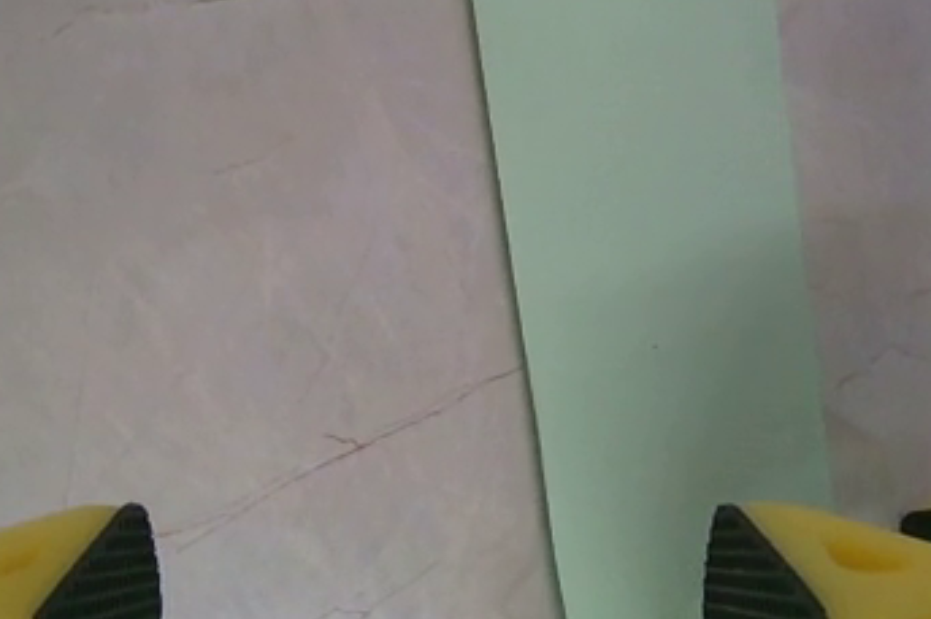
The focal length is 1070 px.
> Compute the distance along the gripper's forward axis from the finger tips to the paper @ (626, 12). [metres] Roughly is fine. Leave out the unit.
0.15
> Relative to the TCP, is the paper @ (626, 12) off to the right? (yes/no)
Yes
